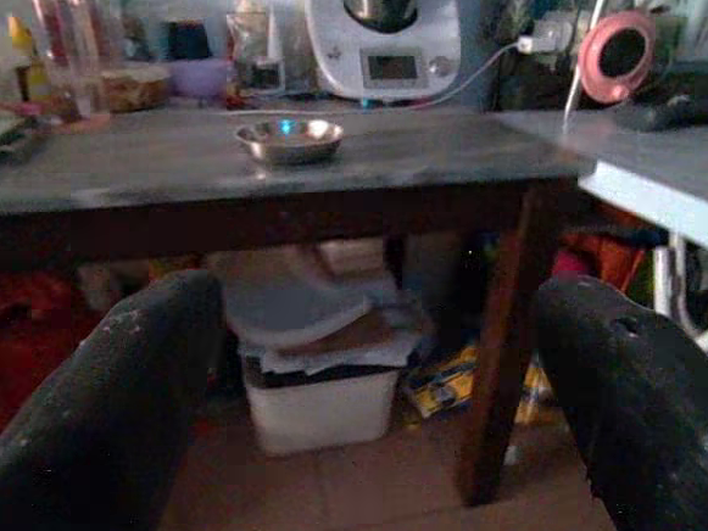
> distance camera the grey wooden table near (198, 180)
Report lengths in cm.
54.1
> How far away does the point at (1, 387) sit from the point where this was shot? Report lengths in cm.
65.7
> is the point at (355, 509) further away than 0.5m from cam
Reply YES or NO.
YES
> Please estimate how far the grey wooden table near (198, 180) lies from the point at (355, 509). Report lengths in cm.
69.2
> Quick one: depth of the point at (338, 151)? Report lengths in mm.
651
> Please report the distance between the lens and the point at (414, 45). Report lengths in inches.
36.5
